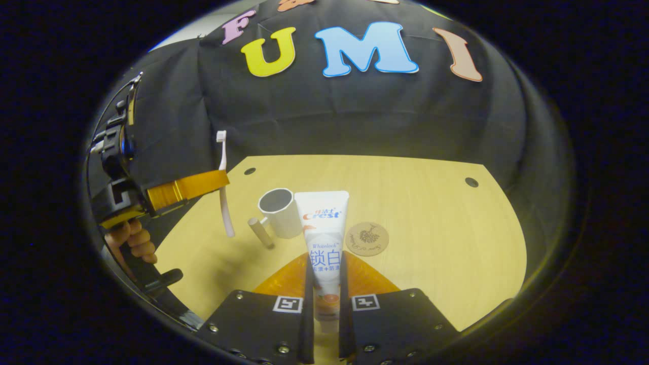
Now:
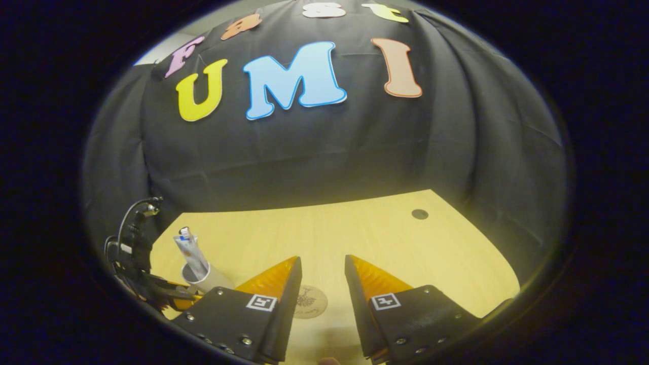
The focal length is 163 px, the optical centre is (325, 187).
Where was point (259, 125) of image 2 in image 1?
[335, 82]
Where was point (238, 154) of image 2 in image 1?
[313, 106]
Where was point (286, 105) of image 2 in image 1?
[362, 68]
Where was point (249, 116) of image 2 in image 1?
[326, 74]
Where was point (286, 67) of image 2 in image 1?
[359, 37]
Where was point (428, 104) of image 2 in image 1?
[487, 89]
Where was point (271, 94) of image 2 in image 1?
[347, 58]
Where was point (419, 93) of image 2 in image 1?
[480, 79]
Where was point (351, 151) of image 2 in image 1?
[420, 115]
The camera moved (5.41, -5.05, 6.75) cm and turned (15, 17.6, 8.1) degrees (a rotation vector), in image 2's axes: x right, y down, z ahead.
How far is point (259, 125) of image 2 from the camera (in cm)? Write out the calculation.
Match in image 1: (335, 82)
Lens distortion: too large to triangulate
Depth by eye ≈ 50.4 cm
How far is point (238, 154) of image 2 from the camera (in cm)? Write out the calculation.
Match in image 1: (313, 106)
Lens distortion: too large to triangulate
Depth by eye ≈ 54.9 cm
